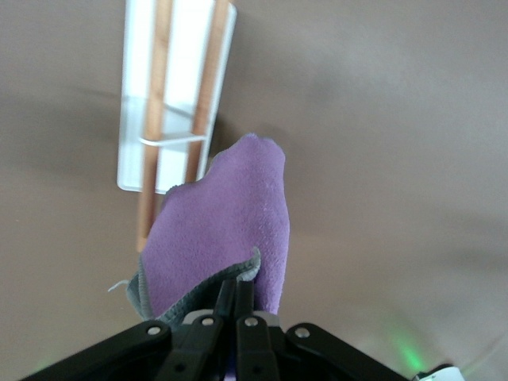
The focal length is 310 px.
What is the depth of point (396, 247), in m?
0.607
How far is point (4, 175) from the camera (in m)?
0.364
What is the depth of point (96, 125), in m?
0.360
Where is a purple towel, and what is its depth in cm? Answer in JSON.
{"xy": [217, 220], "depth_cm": 20.1}
